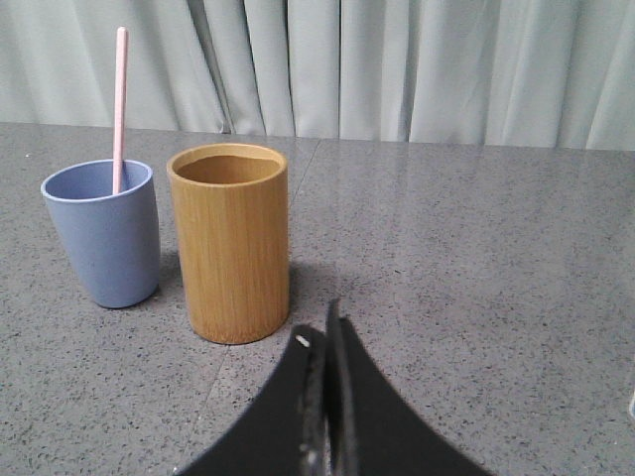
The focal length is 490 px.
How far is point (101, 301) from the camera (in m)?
0.402
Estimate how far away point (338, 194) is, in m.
0.596
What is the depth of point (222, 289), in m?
0.342
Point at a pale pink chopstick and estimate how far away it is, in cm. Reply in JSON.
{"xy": [122, 34], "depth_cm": 34.4}
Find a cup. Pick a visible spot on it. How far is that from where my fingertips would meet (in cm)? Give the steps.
Where the fingertips would meet: at (326, 360), depth ≈ 11.7 cm
Cup: at (228, 185), depth ≈ 30.9 cm
Forward = object depth - fingertip depth = 30.9 - 11.7 = 19.2 cm
Right of the fingertips ≈ -5.7 cm
Down from the fingertips ≈ -5.8 cm
Distance = √(forward² + right² + down²) = √(19.2² + (-5.7)² + (-5.8)²) = 20.9 cm
